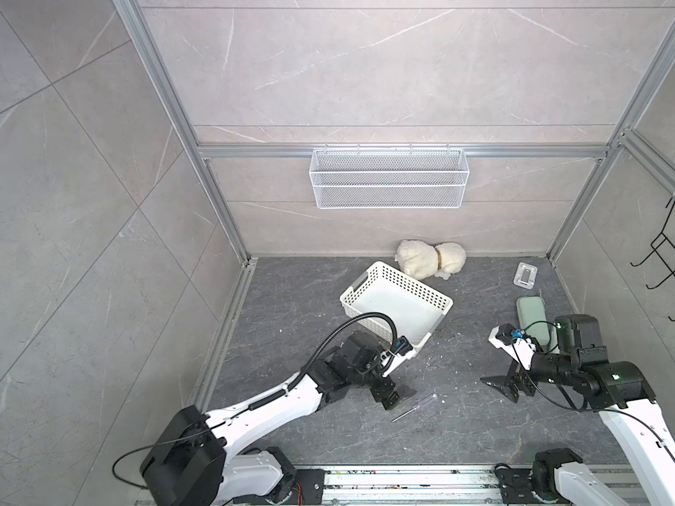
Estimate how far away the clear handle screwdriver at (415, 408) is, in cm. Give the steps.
Opposite edges: (393, 422), (437, 395)
Real size ~ 13.7 cm
Size in the image = sqrt((437 - 393)**2 + (422 - 395)**2) = 52 px
Focal length ~ 320 px
Distance = focal length * real size / size in the image = 320 * 13.7 / 52 = 84.3 cm
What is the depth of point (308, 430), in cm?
83.7
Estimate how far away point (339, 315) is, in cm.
106.1
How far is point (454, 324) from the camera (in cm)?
104.1
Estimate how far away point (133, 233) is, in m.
0.724
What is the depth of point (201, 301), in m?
1.002
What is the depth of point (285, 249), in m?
1.254
